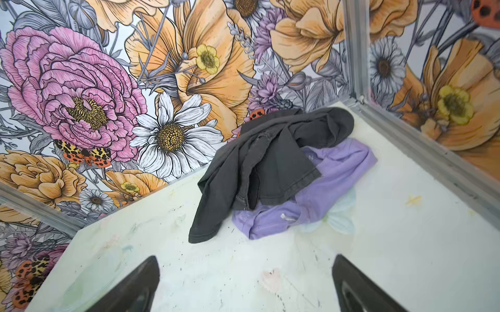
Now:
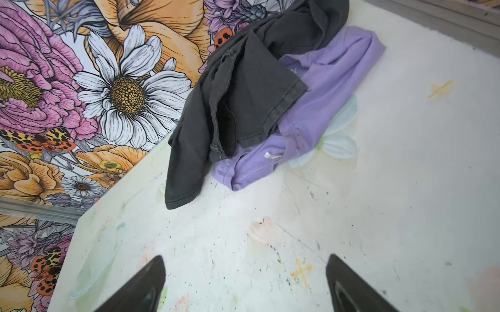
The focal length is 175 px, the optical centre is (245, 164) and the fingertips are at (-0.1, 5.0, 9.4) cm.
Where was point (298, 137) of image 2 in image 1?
[310, 208]
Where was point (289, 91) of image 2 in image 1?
[308, 174]
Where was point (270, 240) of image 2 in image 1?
[278, 291]
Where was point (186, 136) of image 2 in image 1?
[217, 184]
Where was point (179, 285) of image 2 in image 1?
out of view
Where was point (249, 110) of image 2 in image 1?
[273, 177]
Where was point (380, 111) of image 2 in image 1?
[372, 205]
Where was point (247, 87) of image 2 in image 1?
[276, 162]
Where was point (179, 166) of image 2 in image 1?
[206, 207]
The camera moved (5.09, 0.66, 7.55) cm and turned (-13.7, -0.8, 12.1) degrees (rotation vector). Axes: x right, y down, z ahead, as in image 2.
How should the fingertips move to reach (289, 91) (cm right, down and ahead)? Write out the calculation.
Same point in image 1: (308, 174)
Lens distortion: small, but non-square pixels can throw off triangulation
Depth ~ 21.8 cm
Right of the camera ~ 5.6 cm
Down from the camera ~ -8.6 cm
From the fingertips = (right, down, depth) - fingertips = (5.6, -8.6, 21.8) - (-0.1, 5.0, 9.4) = (5.7, -13.6, 12.4) cm
Would the fingertips close on that exact spot? no
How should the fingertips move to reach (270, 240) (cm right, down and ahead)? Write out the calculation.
Same point in image 1: (278, 291)
Lens distortion: small, but non-square pixels can throw off triangulation
Depth ~ 22.3 cm
Right of the camera ~ 3.2 cm
Down from the camera ~ 9.0 cm
From the fingertips = (right, down, depth) - fingertips = (3.2, 9.0, 22.3) - (-0.1, 5.0, 9.4) = (3.3, 4.0, 12.9) cm
Would the fingertips close on that exact spot? no
